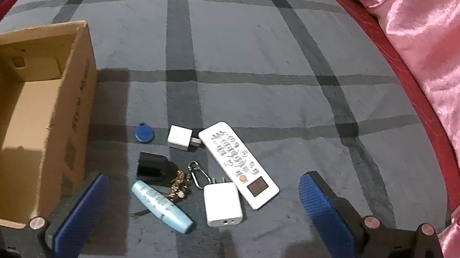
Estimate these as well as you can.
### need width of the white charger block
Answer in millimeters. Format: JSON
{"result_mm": 45}

